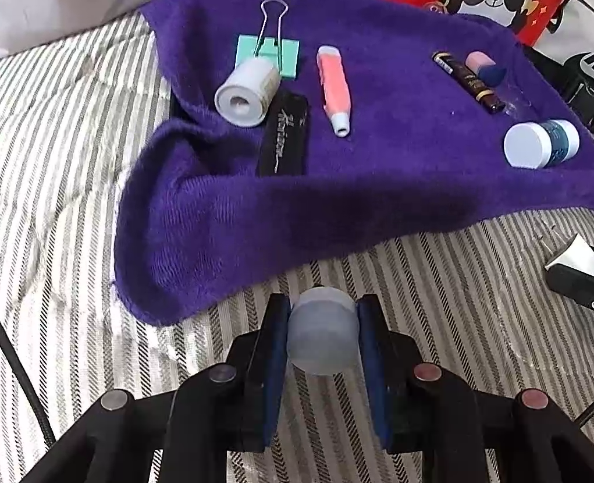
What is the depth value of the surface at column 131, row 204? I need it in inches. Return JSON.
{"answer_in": 4.8}
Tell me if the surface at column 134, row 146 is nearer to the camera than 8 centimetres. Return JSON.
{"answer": false}
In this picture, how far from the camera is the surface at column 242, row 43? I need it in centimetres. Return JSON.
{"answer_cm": 20.5}
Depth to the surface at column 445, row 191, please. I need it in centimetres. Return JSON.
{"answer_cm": 15.8}
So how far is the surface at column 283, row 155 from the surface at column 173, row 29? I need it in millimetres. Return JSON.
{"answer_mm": 114}
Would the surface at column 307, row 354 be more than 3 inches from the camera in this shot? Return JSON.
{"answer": true}
